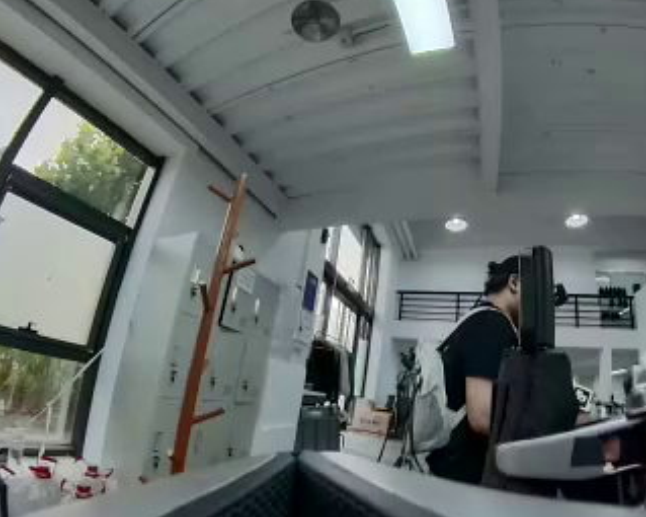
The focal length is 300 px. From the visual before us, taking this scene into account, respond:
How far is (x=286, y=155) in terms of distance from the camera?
2576 millimetres

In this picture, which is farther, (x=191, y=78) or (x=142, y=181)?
(x=142, y=181)

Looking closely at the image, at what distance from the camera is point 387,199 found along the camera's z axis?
8.883 ft

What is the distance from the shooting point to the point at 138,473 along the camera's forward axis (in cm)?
111.1

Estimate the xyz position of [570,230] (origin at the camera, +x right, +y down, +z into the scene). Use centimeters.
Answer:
(574.3, -82.9, 620.1)

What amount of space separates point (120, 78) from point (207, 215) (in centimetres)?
112.5

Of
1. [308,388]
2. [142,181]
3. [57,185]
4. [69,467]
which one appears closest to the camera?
[69,467]

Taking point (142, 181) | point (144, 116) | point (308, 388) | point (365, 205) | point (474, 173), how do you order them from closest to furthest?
point (144, 116) < point (142, 181) < point (474, 173) < point (365, 205) < point (308, 388)

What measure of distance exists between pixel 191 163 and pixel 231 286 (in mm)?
1036

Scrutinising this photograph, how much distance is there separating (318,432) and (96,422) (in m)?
2.083

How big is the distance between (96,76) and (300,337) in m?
3.138

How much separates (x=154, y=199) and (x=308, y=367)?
2823mm

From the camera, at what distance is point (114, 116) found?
5.823 feet

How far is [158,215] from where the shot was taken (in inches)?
73.54

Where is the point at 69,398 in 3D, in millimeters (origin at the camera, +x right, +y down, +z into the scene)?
(-1610, 841, 1437)

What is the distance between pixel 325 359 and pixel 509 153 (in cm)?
307.7

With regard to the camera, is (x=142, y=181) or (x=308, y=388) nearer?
(x=142, y=181)

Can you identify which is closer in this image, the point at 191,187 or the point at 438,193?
the point at 191,187

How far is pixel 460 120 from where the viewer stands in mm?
1982

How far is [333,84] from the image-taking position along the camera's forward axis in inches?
73.52

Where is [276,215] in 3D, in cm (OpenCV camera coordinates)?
(-47.4, -44.3, 312.8)

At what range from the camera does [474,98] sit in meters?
1.793

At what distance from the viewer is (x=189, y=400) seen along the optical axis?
25.47 inches
